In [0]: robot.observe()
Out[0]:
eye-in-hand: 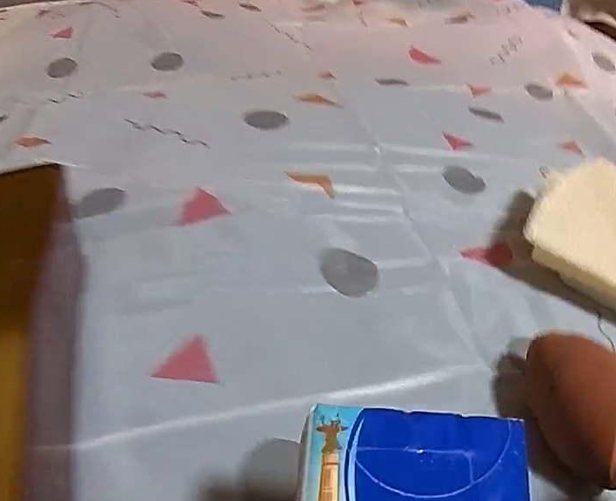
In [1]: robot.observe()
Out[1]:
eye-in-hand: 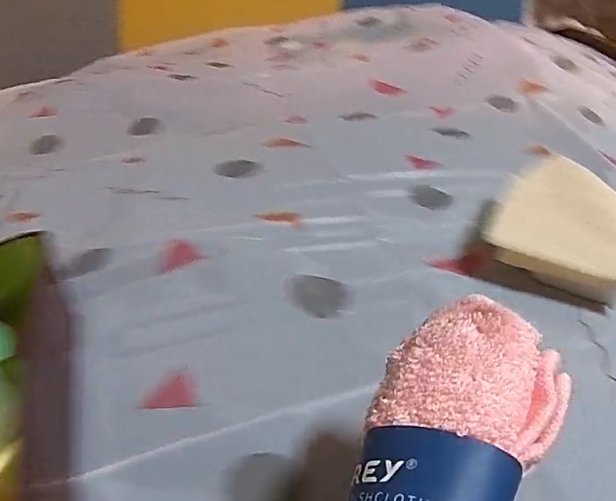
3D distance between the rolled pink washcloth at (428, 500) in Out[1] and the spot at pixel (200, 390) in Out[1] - 15 cm
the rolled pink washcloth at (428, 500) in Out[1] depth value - 10 cm
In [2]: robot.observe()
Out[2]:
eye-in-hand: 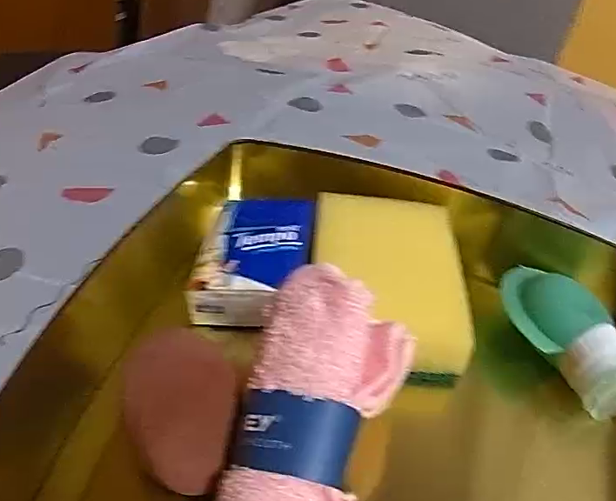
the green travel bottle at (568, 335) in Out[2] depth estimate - 23 cm
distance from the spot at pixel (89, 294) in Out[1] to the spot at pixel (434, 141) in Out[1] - 31 cm
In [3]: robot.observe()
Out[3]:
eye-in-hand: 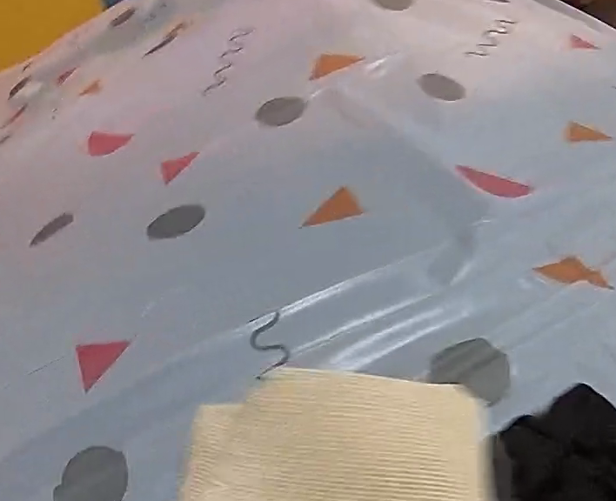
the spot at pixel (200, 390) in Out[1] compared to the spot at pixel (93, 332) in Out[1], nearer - the spot at pixel (200, 390) in Out[1]
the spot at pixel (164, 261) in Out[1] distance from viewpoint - 30 cm
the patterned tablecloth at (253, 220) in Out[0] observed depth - 28 cm
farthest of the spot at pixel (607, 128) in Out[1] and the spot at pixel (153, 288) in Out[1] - the spot at pixel (607, 128) in Out[1]
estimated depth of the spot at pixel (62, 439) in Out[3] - 18 cm
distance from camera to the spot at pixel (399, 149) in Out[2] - 42 cm
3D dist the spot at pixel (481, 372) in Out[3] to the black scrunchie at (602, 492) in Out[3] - 7 cm
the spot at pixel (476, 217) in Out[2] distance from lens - 29 cm
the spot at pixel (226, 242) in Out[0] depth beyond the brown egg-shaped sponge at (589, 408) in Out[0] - 9 cm
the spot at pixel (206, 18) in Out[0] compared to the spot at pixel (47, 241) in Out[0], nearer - the spot at pixel (47, 241) in Out[0]
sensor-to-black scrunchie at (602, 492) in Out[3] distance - 11 cm
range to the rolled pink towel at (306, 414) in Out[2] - 16 cm
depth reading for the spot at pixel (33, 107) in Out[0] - 39 cm
